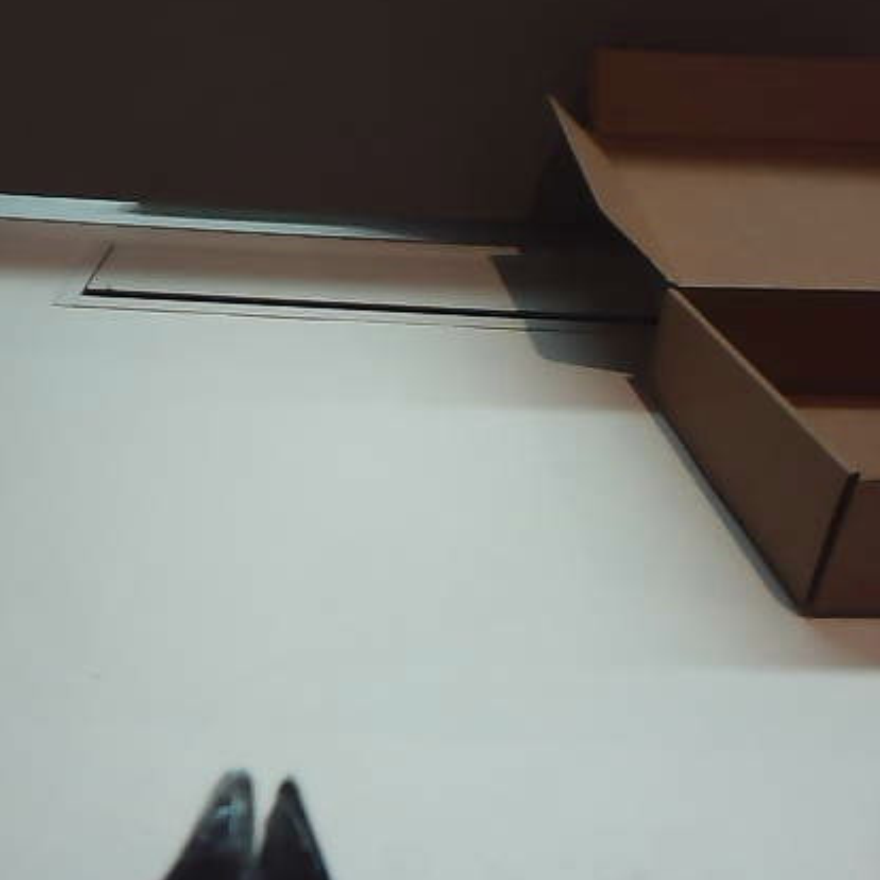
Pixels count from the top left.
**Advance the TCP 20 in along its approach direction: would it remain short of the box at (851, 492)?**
no

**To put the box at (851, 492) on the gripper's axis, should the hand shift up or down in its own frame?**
down

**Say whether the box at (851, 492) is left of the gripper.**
no

